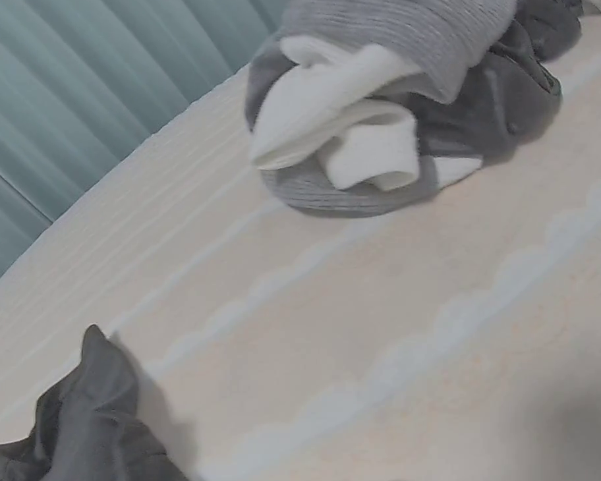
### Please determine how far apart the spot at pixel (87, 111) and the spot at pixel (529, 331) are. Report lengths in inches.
Close to 59.3 in.

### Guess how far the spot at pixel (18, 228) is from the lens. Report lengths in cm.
Approximately 124.5 cm.

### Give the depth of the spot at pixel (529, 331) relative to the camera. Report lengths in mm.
It's 101 mm away.

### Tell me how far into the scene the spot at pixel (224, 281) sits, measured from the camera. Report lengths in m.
It's about 0.194 m away.

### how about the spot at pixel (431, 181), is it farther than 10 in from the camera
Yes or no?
no

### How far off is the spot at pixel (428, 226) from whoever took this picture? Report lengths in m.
Maybe 0.155 m.

